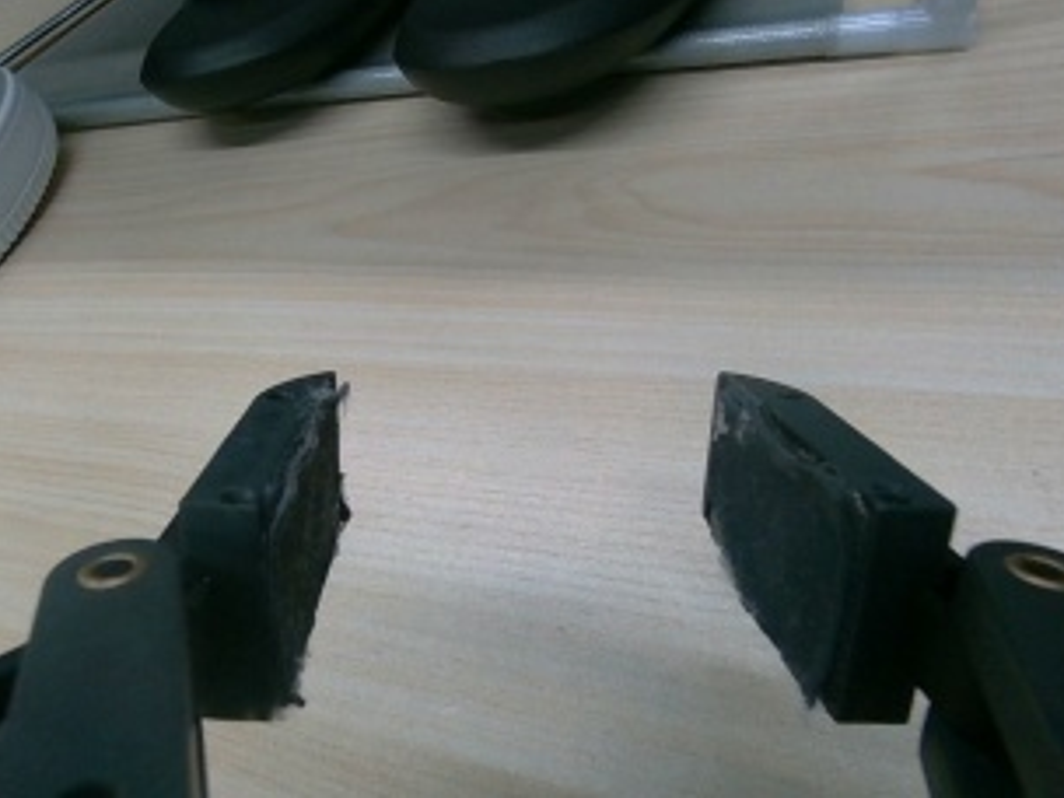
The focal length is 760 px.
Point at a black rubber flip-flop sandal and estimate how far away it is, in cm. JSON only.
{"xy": [516, 29], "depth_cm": 20.5}
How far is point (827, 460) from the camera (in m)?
0.074
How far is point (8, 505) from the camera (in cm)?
18.8
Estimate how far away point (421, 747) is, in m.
0.121
